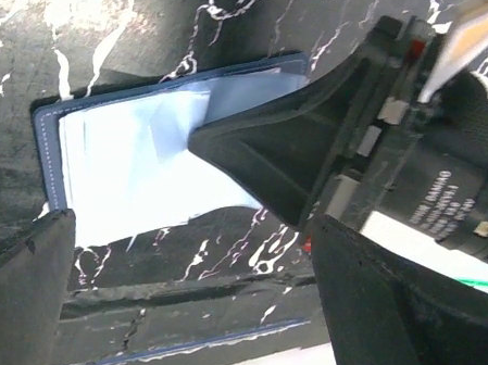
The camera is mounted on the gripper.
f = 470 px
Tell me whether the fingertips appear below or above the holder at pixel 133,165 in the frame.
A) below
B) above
A) below

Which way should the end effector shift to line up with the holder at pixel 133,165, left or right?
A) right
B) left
B) left

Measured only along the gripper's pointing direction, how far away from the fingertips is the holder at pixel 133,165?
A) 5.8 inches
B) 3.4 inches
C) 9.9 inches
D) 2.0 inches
B) 3.4 inches

